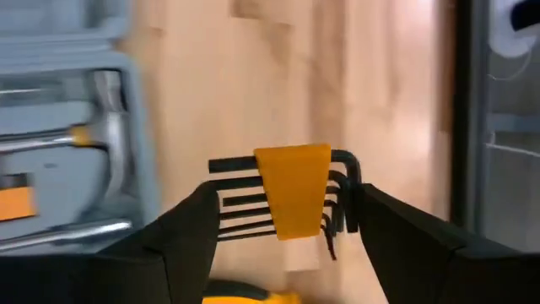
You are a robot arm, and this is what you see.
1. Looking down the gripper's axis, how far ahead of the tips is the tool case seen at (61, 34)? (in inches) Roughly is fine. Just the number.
3
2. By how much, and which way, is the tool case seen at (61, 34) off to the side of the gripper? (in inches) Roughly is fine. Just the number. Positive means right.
-5
